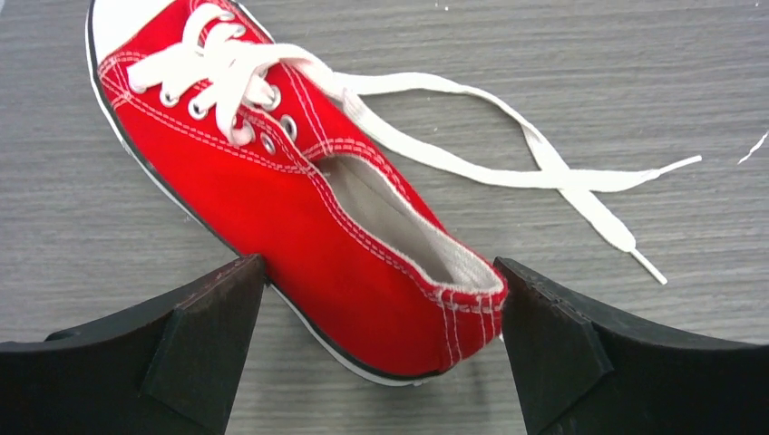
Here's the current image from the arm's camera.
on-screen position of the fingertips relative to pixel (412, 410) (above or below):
above
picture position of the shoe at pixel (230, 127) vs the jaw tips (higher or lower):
higher
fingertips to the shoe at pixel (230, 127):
0.074 m
